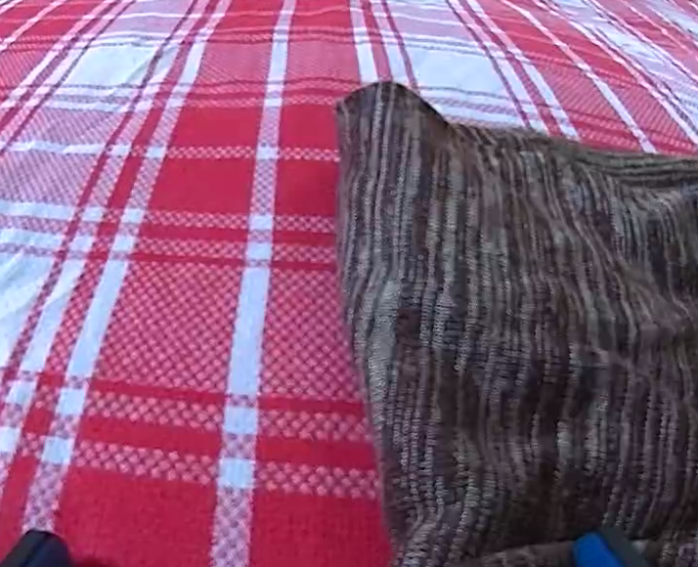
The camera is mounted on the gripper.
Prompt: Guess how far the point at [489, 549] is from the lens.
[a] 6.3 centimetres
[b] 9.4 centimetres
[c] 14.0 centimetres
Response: [b] 9.4 centimetres

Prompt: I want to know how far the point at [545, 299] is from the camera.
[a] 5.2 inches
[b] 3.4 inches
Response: [a] 5.2 inches

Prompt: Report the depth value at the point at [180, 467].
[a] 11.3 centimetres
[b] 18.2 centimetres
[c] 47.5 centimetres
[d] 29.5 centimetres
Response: [a] 11.3 centimetres

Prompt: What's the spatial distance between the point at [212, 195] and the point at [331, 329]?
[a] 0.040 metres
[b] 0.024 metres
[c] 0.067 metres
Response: [c] 0.067 metres

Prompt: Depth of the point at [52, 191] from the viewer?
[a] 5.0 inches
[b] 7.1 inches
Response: [b] 7.1 inches

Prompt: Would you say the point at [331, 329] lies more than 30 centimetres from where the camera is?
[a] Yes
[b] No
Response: [b] No

